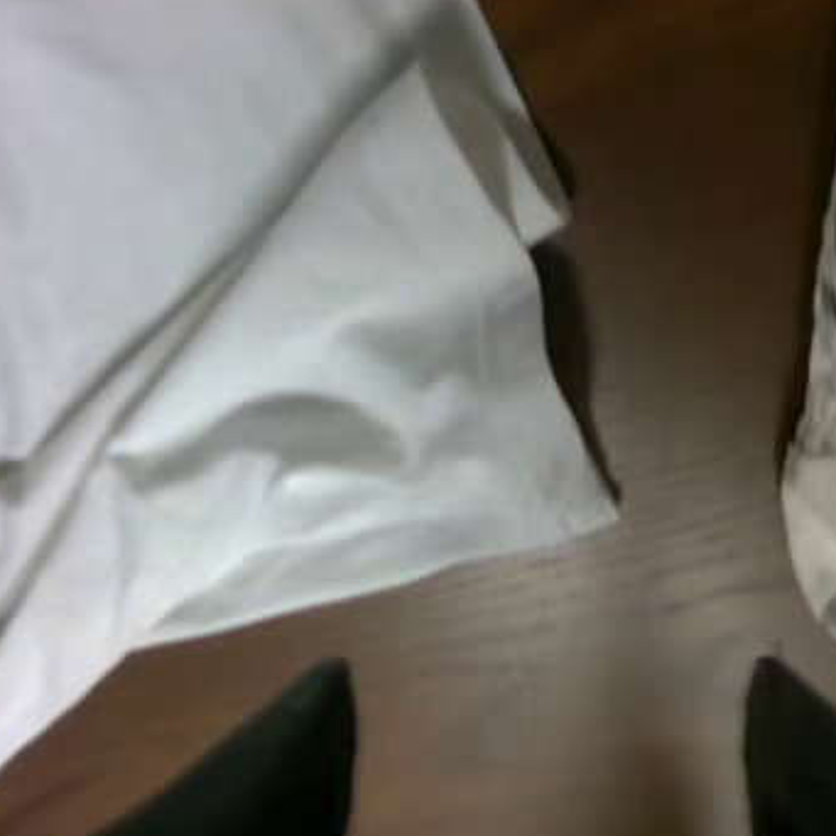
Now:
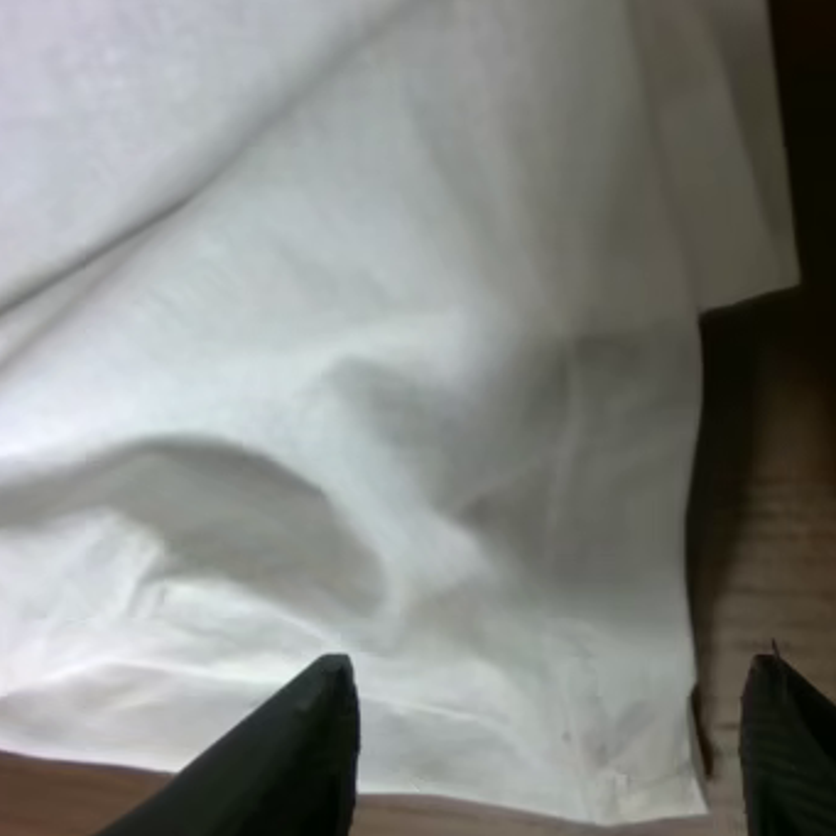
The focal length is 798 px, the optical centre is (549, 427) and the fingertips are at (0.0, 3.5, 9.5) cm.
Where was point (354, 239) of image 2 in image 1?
[335, 260]
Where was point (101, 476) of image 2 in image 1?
[224, 433]
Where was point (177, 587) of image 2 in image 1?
[290, 480]
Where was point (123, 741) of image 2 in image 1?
[273, 597]
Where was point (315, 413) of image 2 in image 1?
[336, 360]
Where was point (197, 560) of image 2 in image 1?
[298, 460]
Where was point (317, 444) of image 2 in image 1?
[342, 377]
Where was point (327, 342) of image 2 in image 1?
[333, 319]
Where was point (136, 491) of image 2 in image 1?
[248, 434]
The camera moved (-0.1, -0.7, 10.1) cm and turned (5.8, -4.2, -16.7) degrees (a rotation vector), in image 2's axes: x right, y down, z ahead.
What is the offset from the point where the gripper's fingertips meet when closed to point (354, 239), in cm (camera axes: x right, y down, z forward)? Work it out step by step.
In image 1: (335, 260)
Lens distortion: small
With the camera's turn undone = (335, 260) rotated by (-5.8, 4.2, 16.7) degrees = (443, 300)
Parallax in x = 443 − 354 = 89 px
Pixels from centre = 443 − 549 = -106 px
Depth = (focal length × move right − pixels from centre × move ahead) / parallax = (798 × (-0.1) − (-106) × 10.1) / 89 = (-79.8 − (-1070.6)) / 89 = 990.8 / 89 = 11.1 cm
Right of the camera = (x − centre x) × depth / focal length = (354 − 549) × 11.1 / 798 = -2.7 cm
Down from the camera = (y − centre y) × depth / focal length = (239 − 427) × 11.1 / 798 = -2.6 cm
From the fingertips = (right, down, depth) − fingertips = (-2.7, -2.6, 11.1) − (0.0, 3.5, 9.5) = (-2.7, -6.1, 1.6) cm
Would the fingertips close on that exact spot? no
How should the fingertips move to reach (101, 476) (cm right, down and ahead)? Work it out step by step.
In image 1: (224, 433)
Lens distortion: small
With the camera's turn undone = (224, 433) rotated by (-5.8, 4.2, 16.7) degrees = (290, 429)
Parallax in x = 290 − 101 = 189 px
Pixels from centre = 290 − 549 = -259 px
Depth = (focal length × move right − pixels from centre × move ahead) / parallax = (798 × (-0.1) − (-259) × 10.1) / 189 = (-79.8 − (-2615.9)) / 189 = 2536.1 / 189 = 13.4 cm
Right of the camera = (x − centre x) × depth / focal length = (101 − 549) × 13.4 / 798 = -7.5 cm
Down from the camera = (y − centre y) × depth / focal length = (476 − 427) × 13.4 / 798 = 0.8 cm
From the fingertips = (right, down, depth) − fingertips = (-7.5, 0.8, 13.4) − (0.0, 3.5, 9.5) = (-7.5, -2.7, 3.9) cm
Would the fingertips close on that exact spot? no
